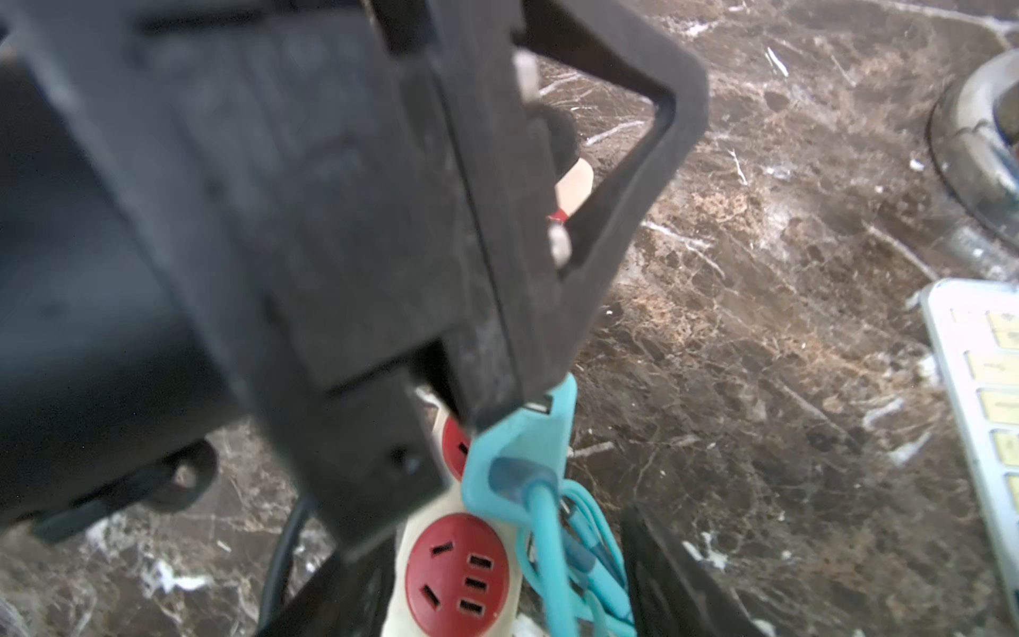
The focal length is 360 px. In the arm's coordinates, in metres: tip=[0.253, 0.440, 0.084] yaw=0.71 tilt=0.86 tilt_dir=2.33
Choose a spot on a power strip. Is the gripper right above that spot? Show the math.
Power strip: at (459, 568)
Where the gripper would land: (518, 502)
Error right in the picture ≈ -0.020 m
Error up in the picture ≈ -0.017 m
Picture right, in the arm's axes = (cos(yaw), sin(yaw)) = (cos(0.71), sin(0.71)) = (0.758, 0.652)
Picture up, in the arm's axes = (-sin(yaw), cos(yaw)) = (-0.652, 0.758)
Move = error right × picture right + error up × picture up = -0.020 × (0.758, 0.652) + (-0.017) × (-0.652, 0.758) = (-0.004, -0.026) m
Target = tip + move = (0.253, 0.440) + (-0.004, -0.026) = (0.249, 0.414) m
Distance to move = √((-0.004)² + (-0.026)²) = 0.026 m
Lined up (within 0.02 m)? 0.026 ≥ 0.02, so no
